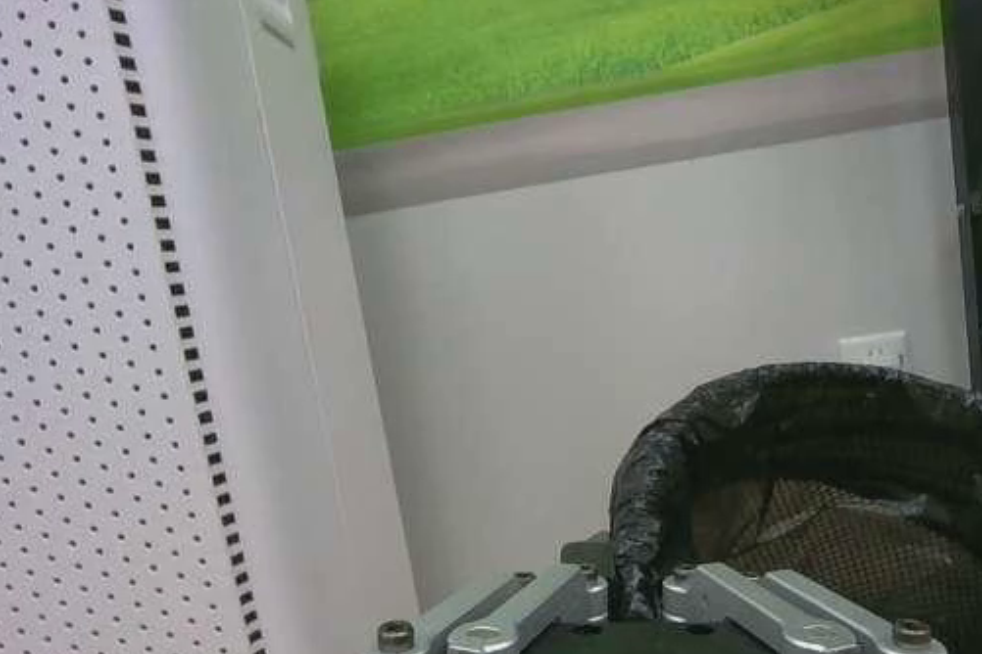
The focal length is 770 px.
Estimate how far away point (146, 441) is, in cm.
49.6
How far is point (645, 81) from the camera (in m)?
0.959
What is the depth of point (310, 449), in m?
0.588
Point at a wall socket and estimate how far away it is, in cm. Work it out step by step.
Position in the image: (886, 349)
Endpoints: (839, 350), (908, 350)
Apparent size = 908 − 839 = 69 px
True size ≈ 9.2 cm
Distance = focal length × true size ÷ apparent size = 770 × 9.2 ÷ 69 = 102.7 cm
